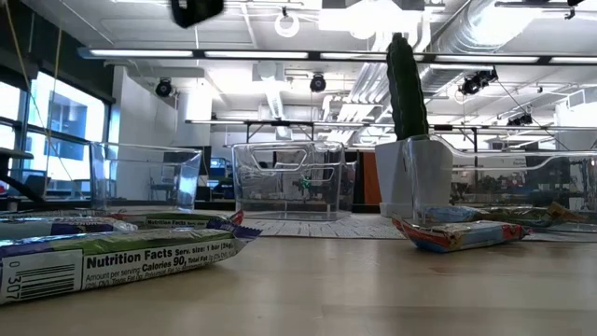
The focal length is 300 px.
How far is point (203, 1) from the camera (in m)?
0.292
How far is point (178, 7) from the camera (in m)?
0.270
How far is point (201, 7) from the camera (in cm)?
29.3
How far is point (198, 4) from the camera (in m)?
0.294
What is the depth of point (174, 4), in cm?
27.1
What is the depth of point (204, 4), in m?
0.295
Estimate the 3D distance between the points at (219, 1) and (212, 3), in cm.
0.8
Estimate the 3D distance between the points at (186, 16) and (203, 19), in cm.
2.1
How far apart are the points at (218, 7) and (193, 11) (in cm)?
2.6
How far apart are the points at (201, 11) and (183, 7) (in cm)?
2.3
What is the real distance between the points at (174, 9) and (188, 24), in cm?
1.6
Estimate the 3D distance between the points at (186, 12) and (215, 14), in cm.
3.4
